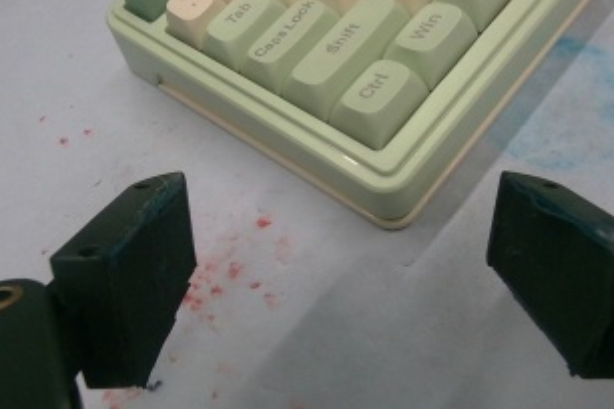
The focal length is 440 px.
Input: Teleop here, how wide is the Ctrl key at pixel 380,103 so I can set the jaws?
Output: 0.022 metres
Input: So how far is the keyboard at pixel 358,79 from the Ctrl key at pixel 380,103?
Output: 0.012 metres
